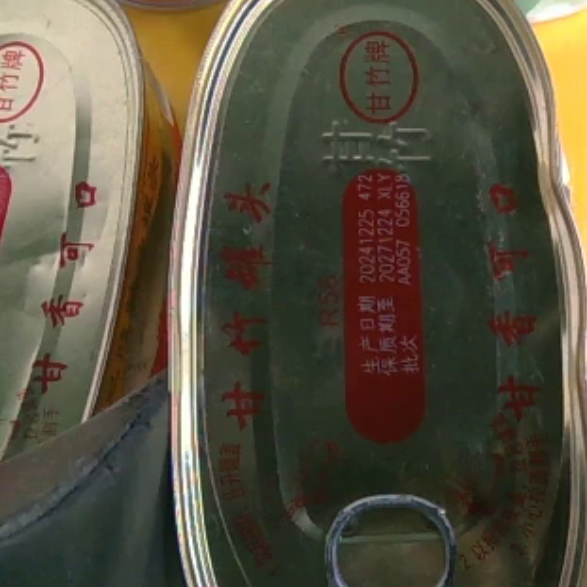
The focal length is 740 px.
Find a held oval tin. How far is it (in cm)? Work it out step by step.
Location: (384, 319)
Endpoints: (178, 340), (586, 329)
Span in pixels = sqrt((586 - 178)^2 + (340 - 329)^2) = 408 px
Actual span ≈ 7.1 cm
Depth = focal length * actual span / span in pixels = 740 * 7.1 / 408 = 12.9 cm
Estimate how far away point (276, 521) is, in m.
0.123
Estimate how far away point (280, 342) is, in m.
0.133
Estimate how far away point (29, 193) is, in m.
0.152
